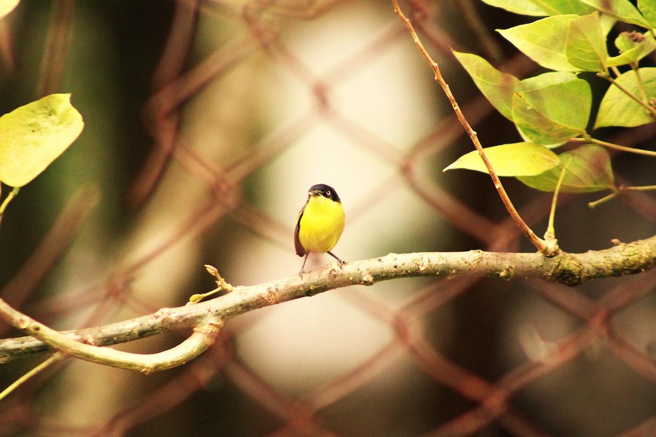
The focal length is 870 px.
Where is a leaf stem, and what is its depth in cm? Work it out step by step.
Position in the image: (555, 202)
Edges: (547, 240), (570, 154)
Size in the image = sqrt((570 - 547)^2 + (240 - 154)^2) = 89 px
Real size: about 5.5 cm
Depth = focal length * real size / size in the image = 870 * 5.5 / 89 = 53.8 cm
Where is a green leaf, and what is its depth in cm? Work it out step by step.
Position in the image: (509, 159)
Edges: (444, 170), (557, 158)
Size in the image = sqrt((557 - 444)^2 + (170 - 158)^2) = 114 px
Real size: about 7.0 cm
Depth = focal length * real size / size in the image = 870 * 7.0 / 114 = 53.4 cm
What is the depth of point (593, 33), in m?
0.504
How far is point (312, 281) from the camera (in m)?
0.509
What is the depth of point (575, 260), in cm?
53.9
